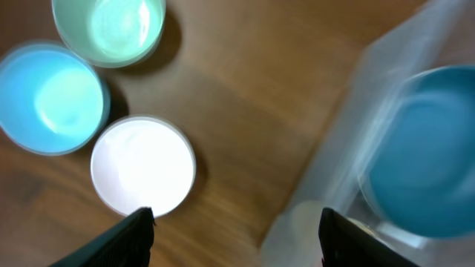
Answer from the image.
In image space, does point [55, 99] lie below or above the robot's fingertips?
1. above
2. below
1
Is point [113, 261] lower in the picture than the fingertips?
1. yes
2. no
1
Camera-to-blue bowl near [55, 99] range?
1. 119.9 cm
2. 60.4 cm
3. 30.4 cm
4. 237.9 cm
3
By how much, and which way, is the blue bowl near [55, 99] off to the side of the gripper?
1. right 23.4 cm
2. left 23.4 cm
2
